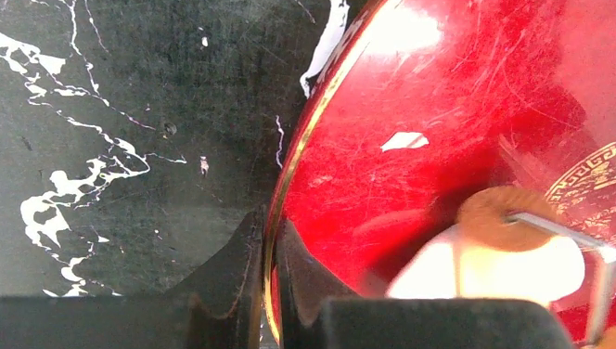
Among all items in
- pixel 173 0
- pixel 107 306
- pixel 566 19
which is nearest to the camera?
pixel 107 306

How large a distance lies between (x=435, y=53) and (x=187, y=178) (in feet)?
0.298

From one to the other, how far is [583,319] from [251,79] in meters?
0.225

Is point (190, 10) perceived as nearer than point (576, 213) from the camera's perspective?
Yes

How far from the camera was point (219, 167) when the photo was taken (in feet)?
0.461

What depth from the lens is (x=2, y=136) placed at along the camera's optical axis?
0.119 metres

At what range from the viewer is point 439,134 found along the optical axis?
0.458 feet

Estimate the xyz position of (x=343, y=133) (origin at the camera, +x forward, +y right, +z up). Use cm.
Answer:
(13.1, 1.1, 1.3)

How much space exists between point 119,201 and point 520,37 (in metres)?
0.144

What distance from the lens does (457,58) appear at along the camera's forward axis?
4.88 inches

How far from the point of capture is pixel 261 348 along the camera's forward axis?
22.5cm

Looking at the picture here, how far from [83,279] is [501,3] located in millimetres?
188

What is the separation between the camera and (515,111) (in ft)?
0.461

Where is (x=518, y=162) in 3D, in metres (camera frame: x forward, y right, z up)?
(0.155, 0.077, 0.004)

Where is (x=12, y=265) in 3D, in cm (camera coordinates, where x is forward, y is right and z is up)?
(15.7, -12.4, -3.8)

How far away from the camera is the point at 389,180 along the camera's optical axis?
148mm

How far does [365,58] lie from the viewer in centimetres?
11.7

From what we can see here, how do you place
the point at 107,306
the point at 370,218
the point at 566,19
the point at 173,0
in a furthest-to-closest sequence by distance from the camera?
the point at 370,218
the point at 566,19
the point at 173,0
the point at 107,306

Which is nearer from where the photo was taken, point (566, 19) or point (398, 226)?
point (566, 19)

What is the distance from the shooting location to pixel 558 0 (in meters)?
0.119

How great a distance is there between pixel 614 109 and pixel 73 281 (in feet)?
0.730

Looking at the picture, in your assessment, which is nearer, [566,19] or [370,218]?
[566,19]

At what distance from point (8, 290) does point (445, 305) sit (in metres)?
0.200
